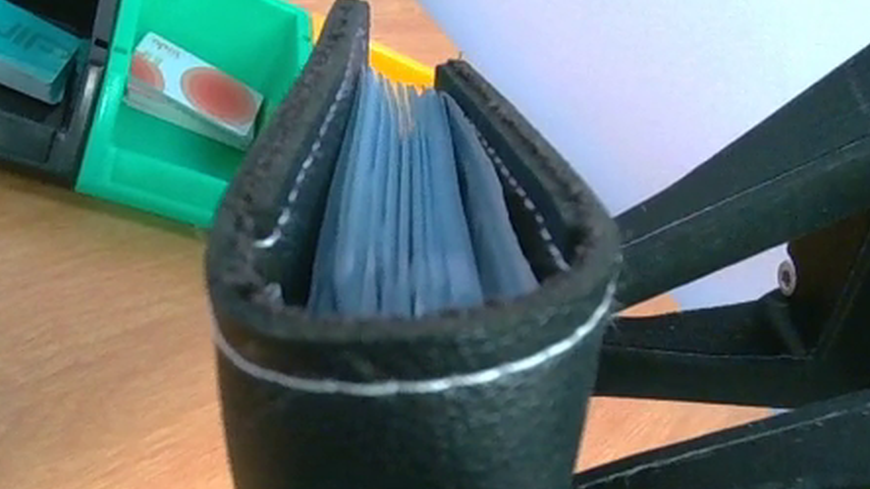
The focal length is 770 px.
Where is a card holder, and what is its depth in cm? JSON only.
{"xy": [411, 266], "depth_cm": 5.3}
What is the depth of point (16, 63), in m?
0.45
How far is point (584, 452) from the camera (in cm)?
54.1
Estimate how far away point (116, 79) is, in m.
0.40
